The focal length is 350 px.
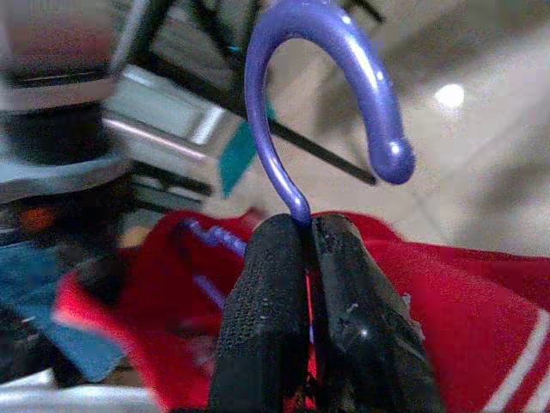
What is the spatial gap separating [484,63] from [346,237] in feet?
3.082

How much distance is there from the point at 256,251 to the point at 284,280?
12mm

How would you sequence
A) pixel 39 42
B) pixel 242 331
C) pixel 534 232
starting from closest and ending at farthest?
pixel 242 331 → pixel 39 42 → pixel 534 232

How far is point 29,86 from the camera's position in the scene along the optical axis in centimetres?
16.0

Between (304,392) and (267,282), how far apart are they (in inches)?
0.78

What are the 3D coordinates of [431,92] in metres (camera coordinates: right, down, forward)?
(0.398, -0.297, 0.906)

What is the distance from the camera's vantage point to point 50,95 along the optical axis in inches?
6.57

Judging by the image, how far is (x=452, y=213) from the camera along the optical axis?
2.571 ft

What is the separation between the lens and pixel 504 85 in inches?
30.04

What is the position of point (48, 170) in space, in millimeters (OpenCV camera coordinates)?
(-119, -19, 180)

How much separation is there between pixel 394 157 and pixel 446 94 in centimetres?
94.0

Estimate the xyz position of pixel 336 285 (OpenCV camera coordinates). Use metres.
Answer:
(0.011, 0.014, 0.064)

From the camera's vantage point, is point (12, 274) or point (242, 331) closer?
point (242, 331)

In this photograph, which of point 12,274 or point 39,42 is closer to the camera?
point 39,42

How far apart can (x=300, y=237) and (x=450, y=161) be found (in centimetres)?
84.1

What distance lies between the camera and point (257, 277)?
0.067m

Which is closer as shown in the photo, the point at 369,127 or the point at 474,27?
the point at 369,127

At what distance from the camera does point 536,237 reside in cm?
64.1

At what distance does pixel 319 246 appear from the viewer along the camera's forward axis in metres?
0.075

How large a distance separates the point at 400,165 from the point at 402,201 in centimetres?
88.7

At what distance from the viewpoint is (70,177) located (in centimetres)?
18.5

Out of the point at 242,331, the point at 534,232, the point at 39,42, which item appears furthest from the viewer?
the point at 534,232

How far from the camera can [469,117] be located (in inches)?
31.72
